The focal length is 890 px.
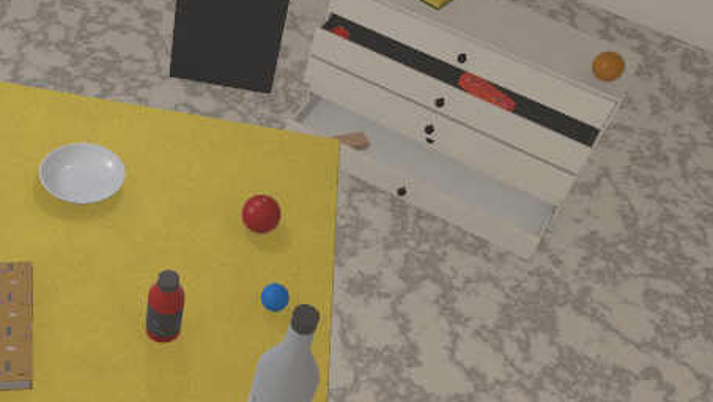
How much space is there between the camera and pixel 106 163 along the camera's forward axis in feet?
4.805

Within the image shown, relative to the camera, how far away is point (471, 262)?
2.706m

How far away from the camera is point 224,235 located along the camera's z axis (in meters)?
1.432

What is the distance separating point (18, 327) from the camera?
1.195 metres

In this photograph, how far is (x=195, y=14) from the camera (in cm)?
281.3

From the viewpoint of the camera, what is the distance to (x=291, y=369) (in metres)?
1.018

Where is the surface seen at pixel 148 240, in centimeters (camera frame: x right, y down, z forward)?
(-32.9, 6.2, 138.8)

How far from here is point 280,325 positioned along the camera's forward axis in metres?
1.335

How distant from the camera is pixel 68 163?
1.452 m

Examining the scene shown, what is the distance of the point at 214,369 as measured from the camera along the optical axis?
125.4 centimetres
